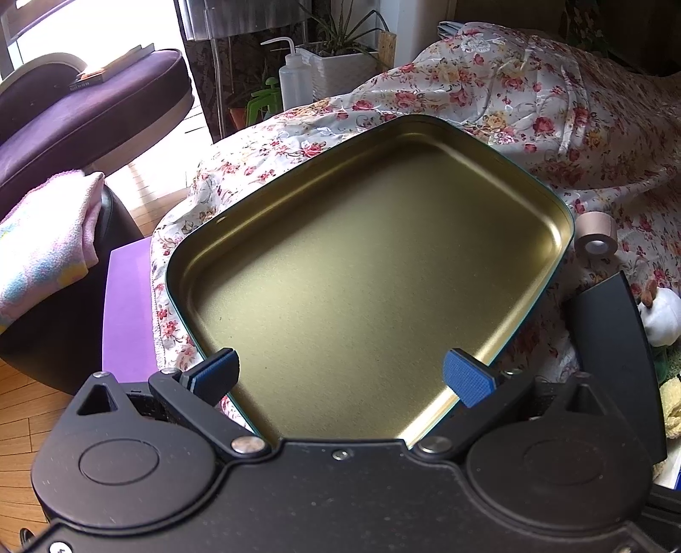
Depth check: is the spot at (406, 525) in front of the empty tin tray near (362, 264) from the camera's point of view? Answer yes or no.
yes
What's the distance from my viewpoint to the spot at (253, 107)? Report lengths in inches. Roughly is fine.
26in
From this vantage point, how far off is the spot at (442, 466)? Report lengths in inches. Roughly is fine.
2in
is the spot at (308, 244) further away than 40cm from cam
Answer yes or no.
no
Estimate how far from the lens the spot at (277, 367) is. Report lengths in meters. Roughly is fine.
0.20m
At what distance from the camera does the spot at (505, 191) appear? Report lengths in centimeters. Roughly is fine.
27cm
